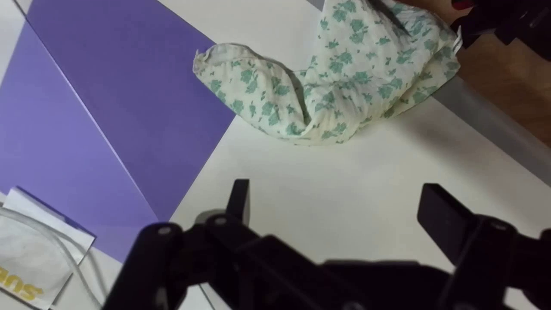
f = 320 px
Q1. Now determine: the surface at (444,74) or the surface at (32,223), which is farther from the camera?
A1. The surface at (32,223) sits farther back.

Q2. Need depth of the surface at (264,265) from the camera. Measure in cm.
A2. That's 8.6cm.

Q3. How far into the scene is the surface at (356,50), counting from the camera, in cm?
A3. 33.6cm.

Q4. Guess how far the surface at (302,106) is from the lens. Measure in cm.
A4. Depth: 33.0cm.

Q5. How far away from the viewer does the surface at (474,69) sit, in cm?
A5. Somewhere near 104.2cm.

